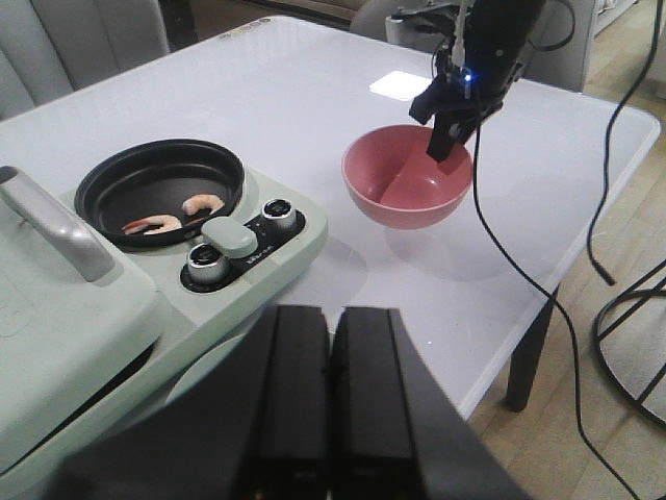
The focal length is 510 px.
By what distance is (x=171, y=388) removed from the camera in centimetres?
42.2

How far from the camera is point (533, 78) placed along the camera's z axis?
3.206ft

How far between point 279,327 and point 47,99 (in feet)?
4.525

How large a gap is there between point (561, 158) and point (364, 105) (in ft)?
0.985

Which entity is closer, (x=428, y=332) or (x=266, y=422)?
(x=266, y=422)

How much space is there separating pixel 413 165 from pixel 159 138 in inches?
15.27

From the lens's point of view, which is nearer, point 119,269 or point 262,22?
point 119,269

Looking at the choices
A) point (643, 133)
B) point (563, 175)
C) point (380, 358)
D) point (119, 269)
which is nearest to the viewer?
point (380, 358)

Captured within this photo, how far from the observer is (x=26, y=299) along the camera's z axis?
366mm

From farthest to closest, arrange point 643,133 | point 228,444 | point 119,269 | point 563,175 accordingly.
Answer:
point 643,133, point 563,175, point 119,269, point 228,444

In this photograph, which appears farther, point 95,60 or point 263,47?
point 95,60

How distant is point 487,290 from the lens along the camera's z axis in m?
0.504

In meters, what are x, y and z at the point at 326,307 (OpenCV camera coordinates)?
(-0.007, 0.078, 0.493)

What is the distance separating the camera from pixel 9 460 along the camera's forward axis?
1.039 ft

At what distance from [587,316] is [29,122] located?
1457 millimetres

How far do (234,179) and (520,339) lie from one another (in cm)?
32.6

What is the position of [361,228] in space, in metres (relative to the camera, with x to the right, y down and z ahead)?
(0.032, 0.002, 0.580)

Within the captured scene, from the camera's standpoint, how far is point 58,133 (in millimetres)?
767

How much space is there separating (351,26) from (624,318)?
1042 mm

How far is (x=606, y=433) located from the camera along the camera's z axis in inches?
48.42

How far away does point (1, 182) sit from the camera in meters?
0.399

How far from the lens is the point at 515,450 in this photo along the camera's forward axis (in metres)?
1.206

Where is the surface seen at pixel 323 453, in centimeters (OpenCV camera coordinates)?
(-0.1, 3.1, 7.0)
